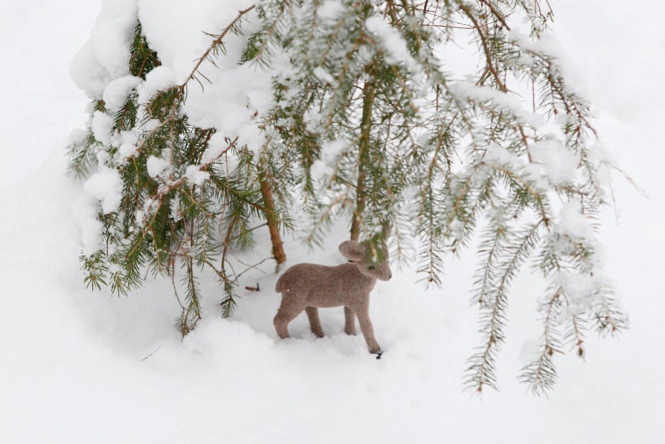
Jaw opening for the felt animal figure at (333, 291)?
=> The estimated width of the felt animal figure at (333, 291) is 12.0cm.
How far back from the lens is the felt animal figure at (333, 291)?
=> From where the picture was taken, the felt animal figure at (333, 291) is about 61.6cm away.
